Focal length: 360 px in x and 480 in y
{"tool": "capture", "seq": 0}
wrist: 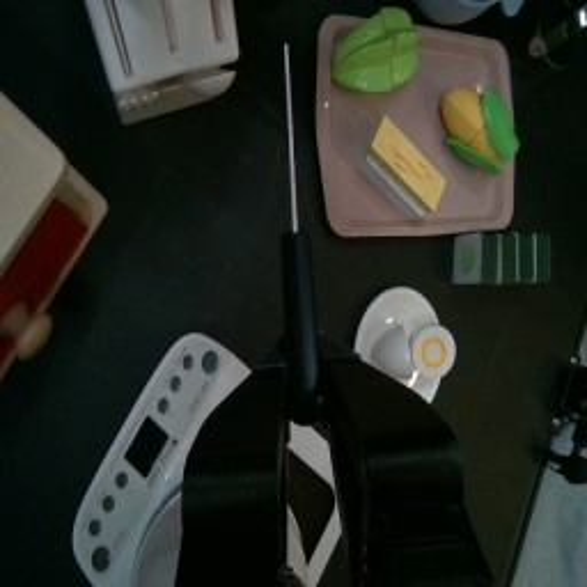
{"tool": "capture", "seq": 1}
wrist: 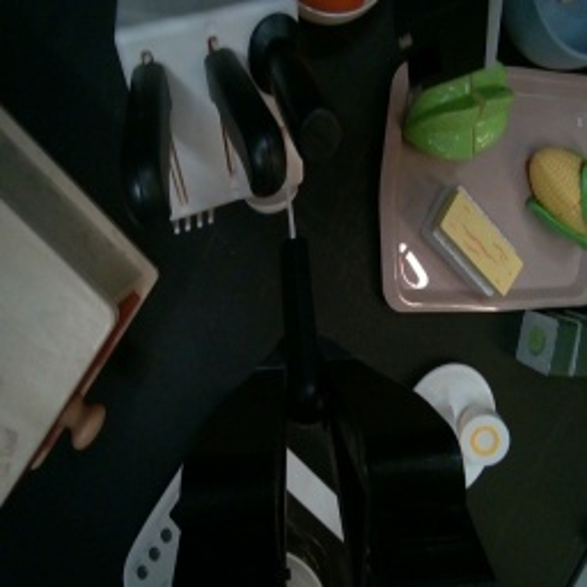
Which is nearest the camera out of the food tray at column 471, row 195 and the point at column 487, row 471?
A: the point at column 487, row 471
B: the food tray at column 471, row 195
B
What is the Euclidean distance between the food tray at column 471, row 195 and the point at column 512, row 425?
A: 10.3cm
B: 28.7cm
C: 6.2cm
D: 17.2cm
D
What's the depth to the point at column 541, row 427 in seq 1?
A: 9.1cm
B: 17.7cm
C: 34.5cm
C
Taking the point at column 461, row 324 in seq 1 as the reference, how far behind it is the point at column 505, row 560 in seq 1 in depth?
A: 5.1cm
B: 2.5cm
A
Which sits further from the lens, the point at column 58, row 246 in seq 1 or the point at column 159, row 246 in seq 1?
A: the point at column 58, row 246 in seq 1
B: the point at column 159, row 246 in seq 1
B
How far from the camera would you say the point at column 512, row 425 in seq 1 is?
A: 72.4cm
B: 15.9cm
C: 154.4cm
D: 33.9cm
D
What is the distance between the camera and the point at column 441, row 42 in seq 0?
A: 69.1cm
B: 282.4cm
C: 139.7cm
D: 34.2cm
D
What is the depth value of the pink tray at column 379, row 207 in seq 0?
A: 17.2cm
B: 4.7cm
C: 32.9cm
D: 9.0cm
C
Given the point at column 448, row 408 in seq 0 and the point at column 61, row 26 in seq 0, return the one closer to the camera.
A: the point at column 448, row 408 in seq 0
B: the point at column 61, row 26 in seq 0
B
